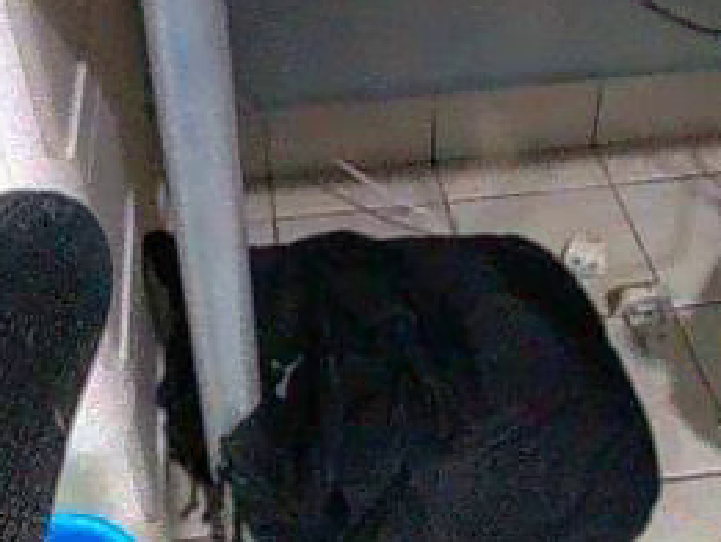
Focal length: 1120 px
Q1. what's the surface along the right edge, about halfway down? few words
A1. light tiled floor

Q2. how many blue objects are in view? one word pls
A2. One

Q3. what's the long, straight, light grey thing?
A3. It looks like a pole or pipe.

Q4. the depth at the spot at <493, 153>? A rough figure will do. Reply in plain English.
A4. Around 1247mm.

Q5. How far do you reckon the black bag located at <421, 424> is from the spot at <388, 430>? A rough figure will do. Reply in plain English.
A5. I'd say 26mm.

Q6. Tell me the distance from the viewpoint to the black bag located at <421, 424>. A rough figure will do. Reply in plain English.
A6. Depth: 856mm.

